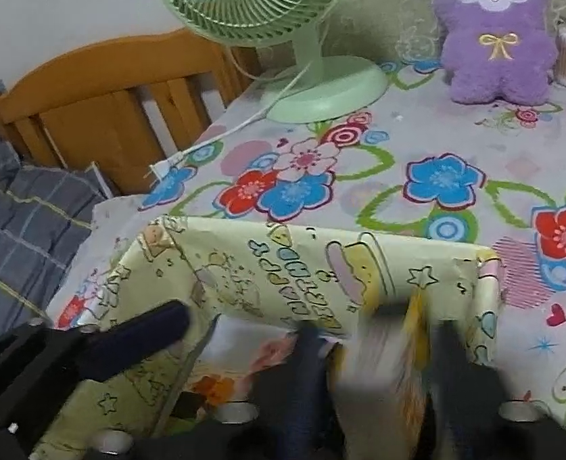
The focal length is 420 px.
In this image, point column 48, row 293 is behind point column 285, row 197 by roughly 15.1 inches.
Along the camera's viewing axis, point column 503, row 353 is 8.7 inches out.
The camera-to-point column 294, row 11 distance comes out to 15.1 inches.
